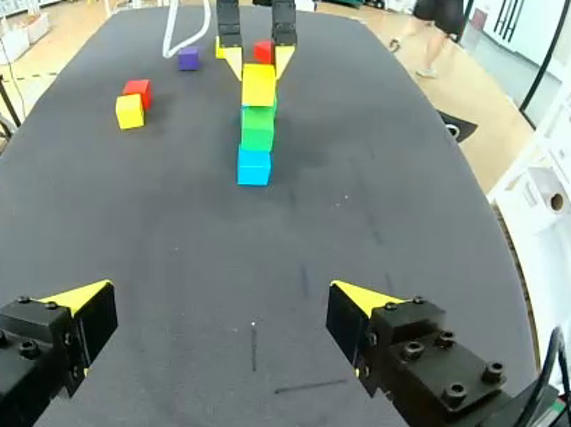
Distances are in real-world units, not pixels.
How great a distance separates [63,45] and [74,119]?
2669mm

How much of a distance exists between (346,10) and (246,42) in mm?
3575

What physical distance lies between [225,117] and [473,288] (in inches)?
14.24

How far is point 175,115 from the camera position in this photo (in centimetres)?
34.1

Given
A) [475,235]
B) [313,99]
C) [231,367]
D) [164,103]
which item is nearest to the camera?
[231,367]

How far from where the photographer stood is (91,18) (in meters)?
2.170

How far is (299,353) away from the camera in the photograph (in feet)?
0.706

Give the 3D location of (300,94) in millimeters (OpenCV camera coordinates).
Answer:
(27, -173, 408)

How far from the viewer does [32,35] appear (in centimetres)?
173.7

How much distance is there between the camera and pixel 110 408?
0.157 m

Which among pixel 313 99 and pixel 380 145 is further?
pixel 313 99

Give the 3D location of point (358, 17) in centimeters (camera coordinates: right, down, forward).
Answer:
(100.9, -234.8, 298.4)

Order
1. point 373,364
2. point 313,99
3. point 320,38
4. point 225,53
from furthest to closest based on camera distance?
point 320,38, point 313,99, point 225,53, point 373,364

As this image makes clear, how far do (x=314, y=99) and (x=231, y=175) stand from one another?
0.191m

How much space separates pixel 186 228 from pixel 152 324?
9.4 centimetres

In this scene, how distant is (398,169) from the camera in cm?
35.2

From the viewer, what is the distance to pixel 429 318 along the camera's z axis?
0.240 ft

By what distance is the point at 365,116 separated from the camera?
40.4 centimetres

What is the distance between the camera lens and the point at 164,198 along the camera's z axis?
27.1 cm

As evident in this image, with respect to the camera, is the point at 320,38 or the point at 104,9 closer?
the point at 320,38

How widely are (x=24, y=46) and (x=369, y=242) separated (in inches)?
131.43

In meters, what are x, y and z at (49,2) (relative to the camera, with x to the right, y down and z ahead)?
(-3.401, -3.157, 2.461)

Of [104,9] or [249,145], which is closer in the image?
[249,145]
